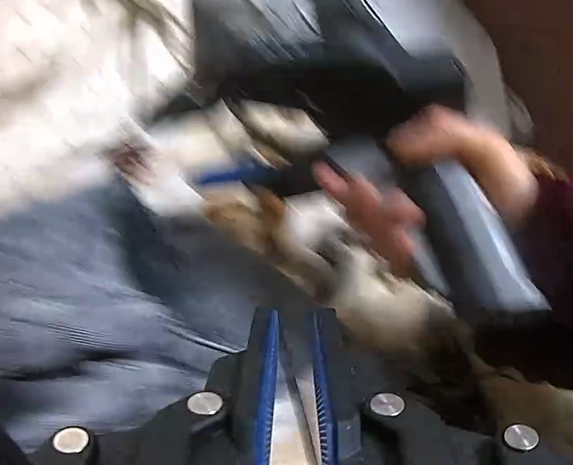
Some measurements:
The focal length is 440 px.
1. What's the camera's distance to point (416, 75)?
0.207 m
2. What's the 3D distance point (552, 108) to point (496, 3)?
0.179 m
3. how far away is point (66, 75) from point (132, 147)
0.143 m
4. Tell me the distance between the camera and point (104, 128).
0.494 m
5. Looking at this photo, what's the depth of point (66, 75)?
0.490 m
6. Which of point (3, 200) and point (132, 147) is the camera farther from?
Point (132, 147)
7. Is point (496, 3) at less than 0.2 m from the camera?
No
8. What's the camera's distance to point (552, 108)?
0.523 m
